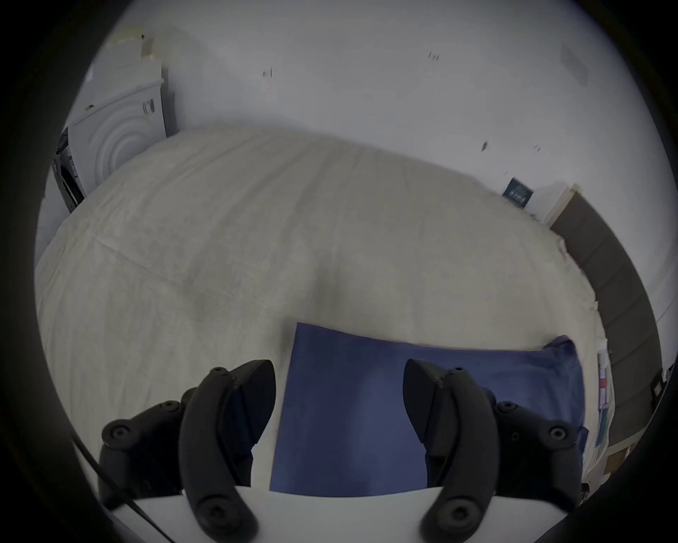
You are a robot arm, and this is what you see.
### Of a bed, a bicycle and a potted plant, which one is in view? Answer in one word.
Bed

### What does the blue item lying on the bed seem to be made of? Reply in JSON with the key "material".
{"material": "fabric"}

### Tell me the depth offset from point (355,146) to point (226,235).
-356 millimeters.

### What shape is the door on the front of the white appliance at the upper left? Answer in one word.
Round

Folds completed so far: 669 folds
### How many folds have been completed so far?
So far, 669 folds have been completed.

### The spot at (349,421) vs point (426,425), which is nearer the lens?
That's point (426,425).

